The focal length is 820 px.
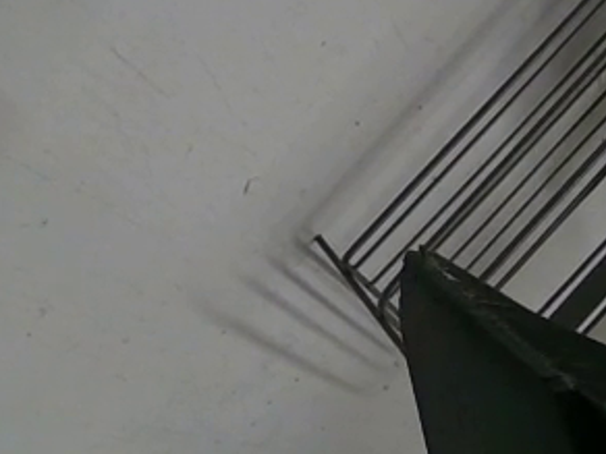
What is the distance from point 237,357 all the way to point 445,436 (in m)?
0.294

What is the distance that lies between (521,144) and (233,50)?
0.837ft

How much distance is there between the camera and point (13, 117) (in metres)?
0.222

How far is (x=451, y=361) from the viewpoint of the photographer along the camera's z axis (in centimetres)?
12.3

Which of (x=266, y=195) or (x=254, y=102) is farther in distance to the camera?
(x=266, y=195)

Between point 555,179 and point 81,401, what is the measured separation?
1.179 feet

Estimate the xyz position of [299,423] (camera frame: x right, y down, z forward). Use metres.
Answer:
(-0.003, 0.125, 0.531)

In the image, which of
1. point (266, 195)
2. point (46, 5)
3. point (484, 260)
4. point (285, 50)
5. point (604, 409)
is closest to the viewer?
point (604, 409)

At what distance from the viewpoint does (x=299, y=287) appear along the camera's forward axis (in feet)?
1.349

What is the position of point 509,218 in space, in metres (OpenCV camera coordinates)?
(0.133, -0.006, 0.553)

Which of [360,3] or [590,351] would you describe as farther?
[360,3]

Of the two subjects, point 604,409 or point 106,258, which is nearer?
point 604,409

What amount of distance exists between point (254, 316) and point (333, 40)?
15.0cm

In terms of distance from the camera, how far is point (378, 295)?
0.419 m

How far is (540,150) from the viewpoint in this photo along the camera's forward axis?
0.513m

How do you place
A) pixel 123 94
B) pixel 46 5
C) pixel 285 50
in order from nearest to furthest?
pixel 46 5 → pixel 123 94 → pixel 285 50

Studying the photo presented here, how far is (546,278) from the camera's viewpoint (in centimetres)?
70.8

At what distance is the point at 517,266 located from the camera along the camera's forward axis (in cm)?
62.3

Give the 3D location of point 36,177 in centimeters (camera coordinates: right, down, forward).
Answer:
(-8.2, -1.5, 24.3)

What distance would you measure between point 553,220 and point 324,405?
21.5 cm

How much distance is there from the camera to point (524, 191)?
1.772 feet

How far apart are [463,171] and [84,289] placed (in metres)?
0.237

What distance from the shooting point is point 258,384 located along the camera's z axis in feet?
1.479
